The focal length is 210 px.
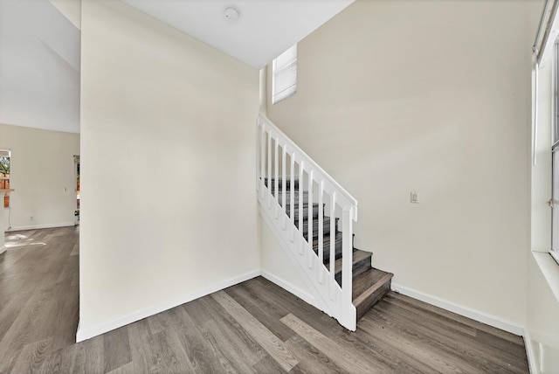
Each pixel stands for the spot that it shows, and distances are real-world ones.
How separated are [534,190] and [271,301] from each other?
2361 millimetres

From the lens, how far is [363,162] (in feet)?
8.73

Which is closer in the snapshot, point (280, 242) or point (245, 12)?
point (245, 12)

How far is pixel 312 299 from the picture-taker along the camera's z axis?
216cm

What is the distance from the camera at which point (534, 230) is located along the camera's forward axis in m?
1.55

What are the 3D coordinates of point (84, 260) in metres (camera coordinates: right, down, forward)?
(-1.54, 0.58, 1.67)

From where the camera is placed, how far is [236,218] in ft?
8.51

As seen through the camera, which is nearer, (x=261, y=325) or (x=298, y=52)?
(x=261, y=325)

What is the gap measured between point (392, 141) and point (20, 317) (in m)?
4.02

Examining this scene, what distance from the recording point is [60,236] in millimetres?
4938

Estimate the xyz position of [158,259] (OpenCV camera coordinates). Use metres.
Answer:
(-1.15, 0.70, 2.02)

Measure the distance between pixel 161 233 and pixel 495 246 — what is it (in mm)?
3016

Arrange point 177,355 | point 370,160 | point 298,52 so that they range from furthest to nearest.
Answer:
point 298,52 > point 370,160 > point 177,355

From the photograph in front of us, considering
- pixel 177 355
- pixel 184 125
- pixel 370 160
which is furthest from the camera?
pixel 370 160

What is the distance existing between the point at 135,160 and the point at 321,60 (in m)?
2.88

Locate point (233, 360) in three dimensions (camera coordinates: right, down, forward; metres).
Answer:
(-0.32, 1.21, 1.47)

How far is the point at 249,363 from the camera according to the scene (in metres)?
1.44

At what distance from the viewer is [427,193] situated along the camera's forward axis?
217 cm

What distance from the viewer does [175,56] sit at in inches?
82.8

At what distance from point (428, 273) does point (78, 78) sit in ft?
17.6

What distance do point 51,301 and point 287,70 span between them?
4.55 meters

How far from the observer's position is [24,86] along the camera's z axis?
343 cm
